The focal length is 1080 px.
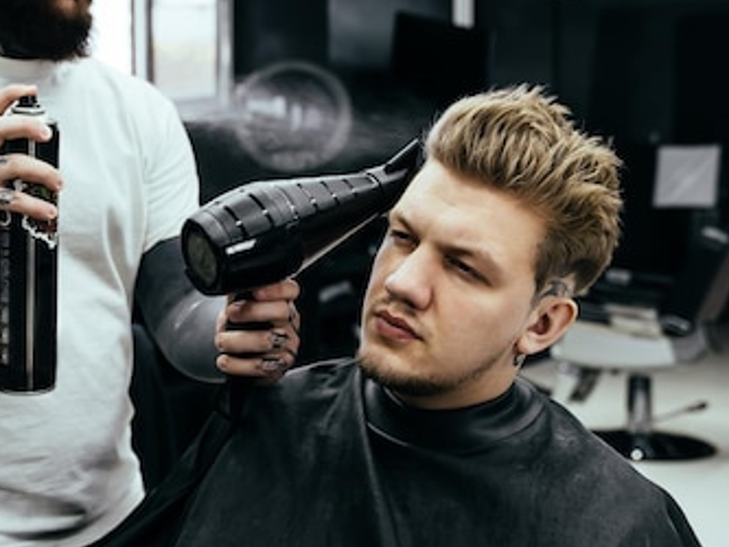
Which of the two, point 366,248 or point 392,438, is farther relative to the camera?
point 366,248

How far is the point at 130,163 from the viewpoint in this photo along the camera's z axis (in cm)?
116

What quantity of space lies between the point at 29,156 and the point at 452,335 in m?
0.52

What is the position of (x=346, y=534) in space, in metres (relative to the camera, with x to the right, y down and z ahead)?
(-0.02, 0.29, 1.23)

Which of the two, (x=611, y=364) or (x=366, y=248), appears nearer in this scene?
(x=366, y=248)

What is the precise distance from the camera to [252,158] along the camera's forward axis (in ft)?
16.6

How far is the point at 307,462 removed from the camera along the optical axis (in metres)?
1.27

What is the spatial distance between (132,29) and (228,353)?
3164mm

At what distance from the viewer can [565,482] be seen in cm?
118

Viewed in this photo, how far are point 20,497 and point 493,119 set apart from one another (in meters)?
0.64

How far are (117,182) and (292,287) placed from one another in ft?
0.82

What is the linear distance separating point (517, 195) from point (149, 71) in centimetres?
310

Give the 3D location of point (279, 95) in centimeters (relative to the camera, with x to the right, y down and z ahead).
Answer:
(-51, -105, 636)

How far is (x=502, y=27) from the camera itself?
810 centimetres

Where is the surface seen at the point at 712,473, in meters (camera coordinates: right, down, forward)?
(1.38, 0.80, 4.46)

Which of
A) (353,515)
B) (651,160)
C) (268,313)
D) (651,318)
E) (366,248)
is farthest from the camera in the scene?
(651,160)

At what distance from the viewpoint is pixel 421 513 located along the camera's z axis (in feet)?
4.05

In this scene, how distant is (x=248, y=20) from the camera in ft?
20.8

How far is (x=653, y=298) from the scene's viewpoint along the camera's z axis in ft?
15.2

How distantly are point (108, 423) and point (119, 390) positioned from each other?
4 cm

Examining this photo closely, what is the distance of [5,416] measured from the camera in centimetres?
107

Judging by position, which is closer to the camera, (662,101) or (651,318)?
(651,318)

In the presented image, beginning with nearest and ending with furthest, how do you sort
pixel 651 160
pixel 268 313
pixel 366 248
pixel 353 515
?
pixel 268 313, pixel 353 515, pixel 366 248, pixel 651 160
